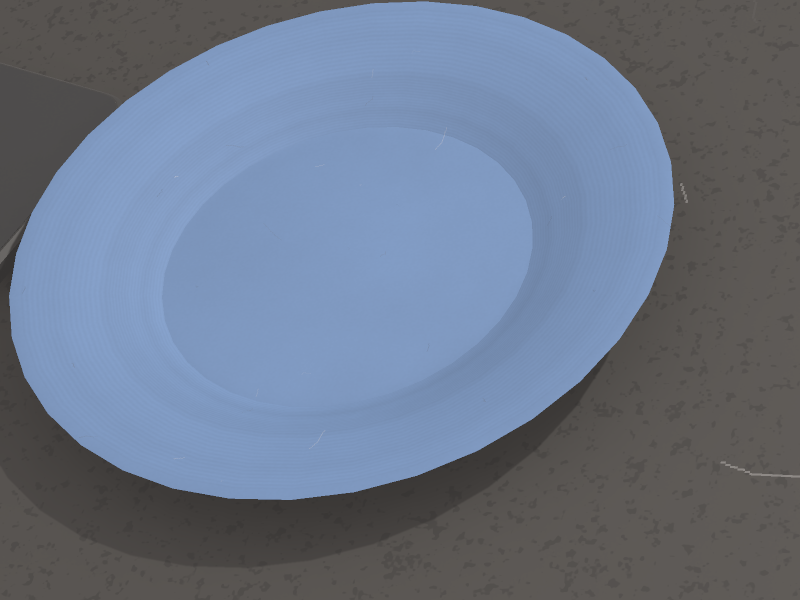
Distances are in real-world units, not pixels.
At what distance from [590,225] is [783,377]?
0.067 m

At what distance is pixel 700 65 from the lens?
0.705 metres

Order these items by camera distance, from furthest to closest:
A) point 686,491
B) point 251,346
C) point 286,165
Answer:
1. point 286,165
2. point 251,346
3. point 686,491

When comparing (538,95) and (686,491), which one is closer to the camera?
(686,491)

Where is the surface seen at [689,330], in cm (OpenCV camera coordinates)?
(7.2, 0.8, 64.1)

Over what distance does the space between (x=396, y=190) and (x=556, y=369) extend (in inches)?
3.59

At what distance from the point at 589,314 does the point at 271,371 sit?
0.084 metres

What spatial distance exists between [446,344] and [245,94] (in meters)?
0.112

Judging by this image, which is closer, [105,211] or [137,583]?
[137,583]

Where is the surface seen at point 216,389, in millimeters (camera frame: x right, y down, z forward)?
(-46, 23, 656)

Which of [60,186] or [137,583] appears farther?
[60,186]

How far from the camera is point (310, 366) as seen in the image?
2.149 feet

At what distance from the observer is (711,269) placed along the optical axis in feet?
2.144

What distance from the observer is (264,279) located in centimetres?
68.0

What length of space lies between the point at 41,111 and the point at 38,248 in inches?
2.49

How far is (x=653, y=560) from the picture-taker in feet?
1.957

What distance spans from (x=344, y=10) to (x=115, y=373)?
0.135 m

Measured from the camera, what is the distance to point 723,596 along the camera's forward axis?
1.921 ft

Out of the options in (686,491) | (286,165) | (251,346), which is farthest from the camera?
(286,165)

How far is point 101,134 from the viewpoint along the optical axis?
715mm

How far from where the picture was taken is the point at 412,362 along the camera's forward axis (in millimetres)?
649

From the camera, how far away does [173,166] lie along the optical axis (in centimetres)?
70.9

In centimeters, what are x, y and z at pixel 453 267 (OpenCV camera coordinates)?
(1.4, -0.8, 66.8)
